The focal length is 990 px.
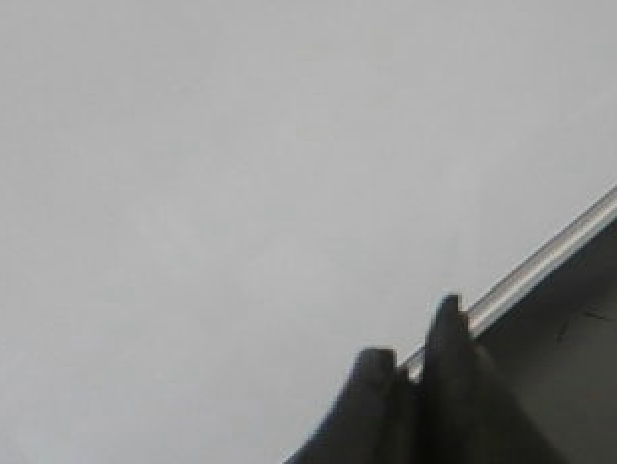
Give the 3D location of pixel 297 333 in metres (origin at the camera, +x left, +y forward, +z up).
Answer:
(0.005, 0.479, -0.049)

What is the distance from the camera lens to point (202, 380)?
1.510 feet

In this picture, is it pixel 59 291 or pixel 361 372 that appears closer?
pixel 361 372

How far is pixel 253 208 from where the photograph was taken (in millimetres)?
451

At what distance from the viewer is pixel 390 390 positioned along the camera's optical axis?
109 millimetres

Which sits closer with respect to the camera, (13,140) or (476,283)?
(13,140)

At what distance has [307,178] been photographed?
461 millimetres

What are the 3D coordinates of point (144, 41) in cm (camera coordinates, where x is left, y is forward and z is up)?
(6.6, 41.3, 7.8)

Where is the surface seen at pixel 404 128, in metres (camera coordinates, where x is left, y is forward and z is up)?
(-0.047, 0.481, 0.051)

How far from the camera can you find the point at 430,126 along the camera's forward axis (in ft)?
1.60

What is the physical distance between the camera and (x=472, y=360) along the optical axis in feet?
0.35

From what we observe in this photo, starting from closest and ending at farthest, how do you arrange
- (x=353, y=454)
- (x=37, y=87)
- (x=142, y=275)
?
1. (x=353, y=454)
2. (x=37, y=87)
3. (x=142, y=275)

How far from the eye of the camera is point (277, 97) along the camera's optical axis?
0.45 m

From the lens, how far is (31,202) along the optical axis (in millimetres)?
407

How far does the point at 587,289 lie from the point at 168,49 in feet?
3.28

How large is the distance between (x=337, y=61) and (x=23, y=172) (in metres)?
0.14

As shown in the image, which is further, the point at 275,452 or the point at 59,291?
the point at 275,452

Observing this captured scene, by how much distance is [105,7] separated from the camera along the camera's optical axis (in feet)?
1.32

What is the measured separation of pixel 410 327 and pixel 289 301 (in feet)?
0.25

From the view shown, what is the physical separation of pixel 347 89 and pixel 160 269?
118 millimetres

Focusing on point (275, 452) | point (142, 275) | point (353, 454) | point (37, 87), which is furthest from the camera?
point (275, 452)

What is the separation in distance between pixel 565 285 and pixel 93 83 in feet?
3.32

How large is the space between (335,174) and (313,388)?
10.7 centimetres
